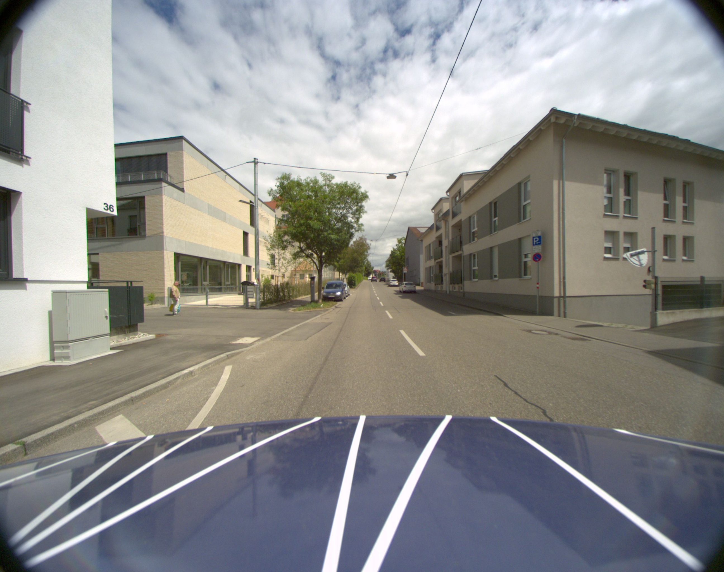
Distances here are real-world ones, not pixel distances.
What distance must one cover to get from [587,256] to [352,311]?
11.5 metres

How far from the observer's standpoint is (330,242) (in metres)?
15.5

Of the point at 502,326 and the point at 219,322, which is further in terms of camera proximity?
the point at 219,322

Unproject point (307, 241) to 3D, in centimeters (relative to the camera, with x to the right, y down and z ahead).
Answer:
(-314, -263, 1420)

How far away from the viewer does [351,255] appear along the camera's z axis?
46.5 m

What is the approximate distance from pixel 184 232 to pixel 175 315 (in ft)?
28.4

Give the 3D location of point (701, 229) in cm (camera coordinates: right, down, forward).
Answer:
(1836, -321, 1382)

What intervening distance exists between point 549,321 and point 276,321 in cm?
1150

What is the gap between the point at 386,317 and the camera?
12.1m

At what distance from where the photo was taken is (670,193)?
43.7ft

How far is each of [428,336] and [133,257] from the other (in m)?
19.3

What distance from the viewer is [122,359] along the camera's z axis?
560 centimetres

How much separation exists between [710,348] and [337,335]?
9.21 meters

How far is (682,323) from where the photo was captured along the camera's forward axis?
26.8ft

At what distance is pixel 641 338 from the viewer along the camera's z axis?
7082mm

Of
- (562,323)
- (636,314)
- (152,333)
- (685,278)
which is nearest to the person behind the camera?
(152,333)

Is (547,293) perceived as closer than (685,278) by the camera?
Yes

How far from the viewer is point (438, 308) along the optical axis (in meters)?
16.1

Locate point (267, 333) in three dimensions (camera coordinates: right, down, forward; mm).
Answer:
(-3277, 1529, 8702)

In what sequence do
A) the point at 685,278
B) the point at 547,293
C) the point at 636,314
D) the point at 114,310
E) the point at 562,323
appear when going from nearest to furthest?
the point at 114,310, the point at 562,323, the point at 547,293, the point at 636,314, the point at 685,278

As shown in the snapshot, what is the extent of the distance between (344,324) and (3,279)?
27.2 ft

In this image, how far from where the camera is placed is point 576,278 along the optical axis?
11.1m

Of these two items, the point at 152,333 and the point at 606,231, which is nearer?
the point at 152,333
